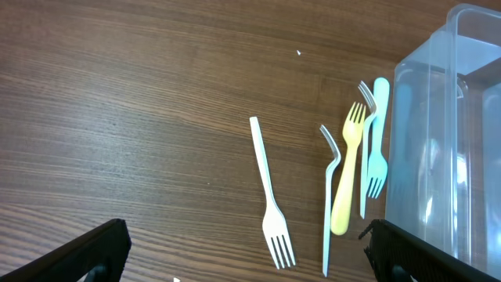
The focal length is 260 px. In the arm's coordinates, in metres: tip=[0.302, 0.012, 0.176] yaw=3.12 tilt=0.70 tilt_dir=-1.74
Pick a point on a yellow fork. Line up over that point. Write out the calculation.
Yellow fork: at (354, 124)
Where the gripper would land: (228, 212)
Gap right in the image: about 0.154 m
Gap up in the image: about 0.107 m
Image right, in the arm's axes = (cos(yaw), sin(yaw)) = (cos(3.12), sin(3.12)) = (-1.000, 0.022)
Image up, in the arm's axes = (-sin(yaw), cos(yaw)) = (-0.022, -1.000)
Move = gap right * image right + gap up * image up = 0.154 * (-1.000, 0.022) + 0.107 * (-0.022, -1.000) = (-0.156, -0.104) m
New position = tip + move = (0.302, 0.012) + (-0.156, -0.104) = (0.146, -0.092) m
Length of the move = sqrt((-0.156)^2 + (-0.104)^2) = 0.187 m
Lined up before the move (within 0.02 m)? 0.187 >= 0.02, so no
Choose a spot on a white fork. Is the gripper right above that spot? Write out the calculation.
White fork: at (275, 231)
Where the gripper would land: (228, 212)
Gap right in the image: about 0.052 m
Gap up in the image: about -0.020 m
Image right, in the arm's axes = (cos(yaw), sin(yaw)) = (cos(3.12), sin(3.12)) = (-1.000, 0.022)
Image up, in the arm's axes = (-sin(yaw), cos(yaw)) = (-0.022, -1.000)
Move = gap right * image right + gap up * image up = 0.052 * (-1.000, 0.022) + (-0.020) * (-0.022, -1.000) = (-0.052, 0.021) m
New position = tip + move = (0.302, 0.012) + (-0.052, 0.021) = (0.250, 0.033) m
Length of the move = sqrt((-0.052)^2 + 0.021^2) = 0.056 m
Lined up (within 0.02 m)? 0.056 >= 0.02, so no
